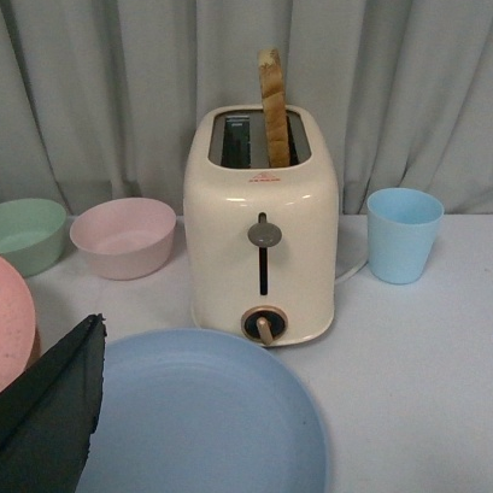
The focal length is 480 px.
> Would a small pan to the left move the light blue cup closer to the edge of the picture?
yes
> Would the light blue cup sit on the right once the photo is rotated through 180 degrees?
no
